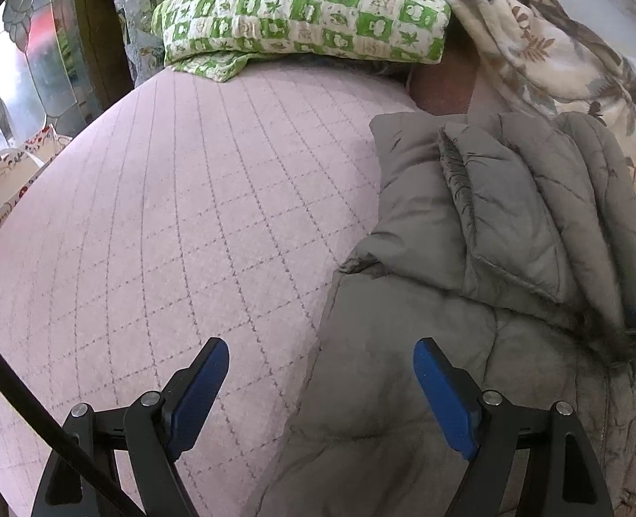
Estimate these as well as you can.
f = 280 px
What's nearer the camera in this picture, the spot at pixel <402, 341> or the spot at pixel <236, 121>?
It's the spot at pixel <402, 341>.
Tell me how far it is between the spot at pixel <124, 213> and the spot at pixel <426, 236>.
My estimate is 25.5 centimeters.
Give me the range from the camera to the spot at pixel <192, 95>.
Somewhere near 33.7 centimeters.
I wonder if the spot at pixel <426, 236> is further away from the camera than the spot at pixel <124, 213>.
no
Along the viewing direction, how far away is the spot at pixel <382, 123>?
Close to 24.2 centimeters.
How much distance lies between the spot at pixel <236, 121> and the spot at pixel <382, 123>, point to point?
Roughly 17.2 centimeters in a straight line.
